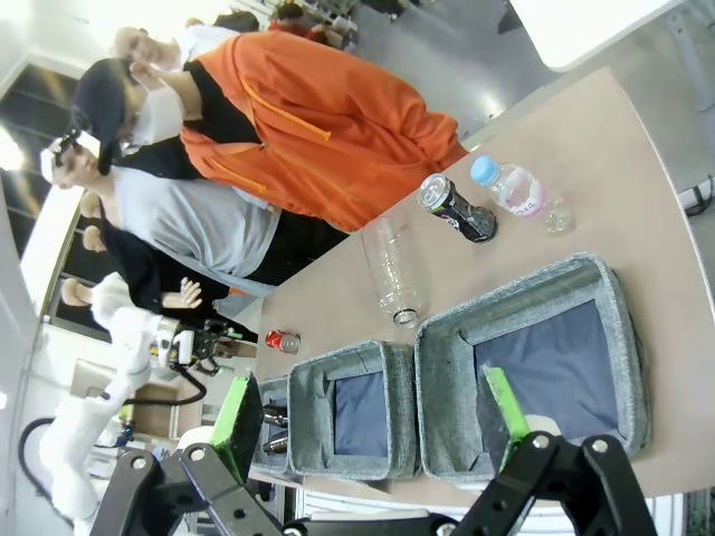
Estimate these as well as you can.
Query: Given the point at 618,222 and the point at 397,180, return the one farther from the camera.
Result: The more distant is the point at 397,180.
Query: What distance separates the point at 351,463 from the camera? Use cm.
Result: Maybe 71.0cm.
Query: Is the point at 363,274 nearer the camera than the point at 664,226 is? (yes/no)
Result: No
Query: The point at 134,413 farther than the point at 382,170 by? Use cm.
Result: My estimate is 141.1cm.
